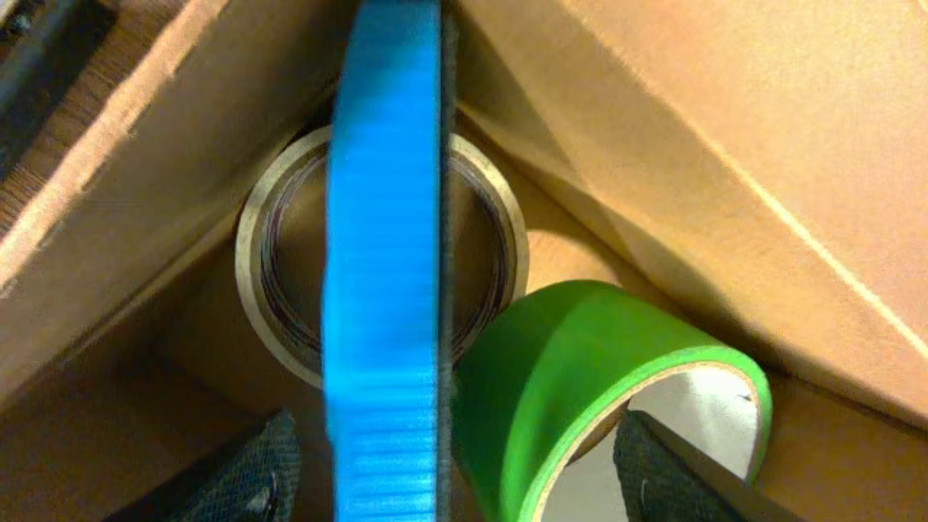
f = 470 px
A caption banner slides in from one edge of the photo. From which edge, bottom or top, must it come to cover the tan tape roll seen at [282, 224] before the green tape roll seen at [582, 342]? Top.
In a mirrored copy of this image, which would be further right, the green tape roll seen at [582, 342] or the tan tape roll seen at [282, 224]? The tan tape roll.
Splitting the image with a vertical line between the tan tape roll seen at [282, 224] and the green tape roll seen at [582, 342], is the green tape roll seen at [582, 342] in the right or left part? Right.
